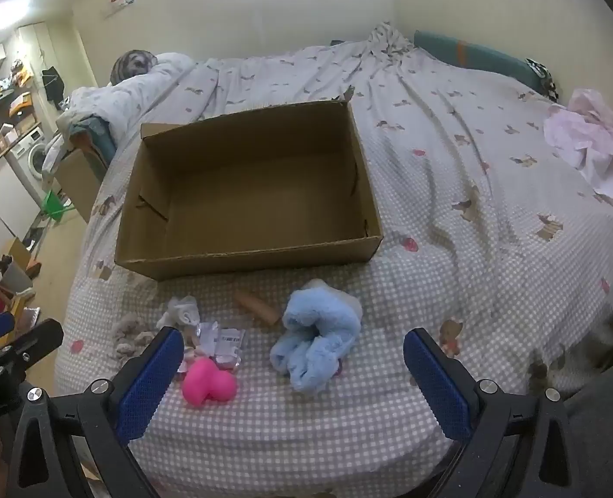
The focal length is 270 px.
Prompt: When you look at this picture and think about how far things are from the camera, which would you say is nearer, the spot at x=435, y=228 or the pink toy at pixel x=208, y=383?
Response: the pink toy at pixel x=208, y=383

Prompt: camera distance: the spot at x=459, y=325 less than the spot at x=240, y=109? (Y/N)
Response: Y.

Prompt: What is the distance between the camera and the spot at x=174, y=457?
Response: That's 16.5 centimetres.

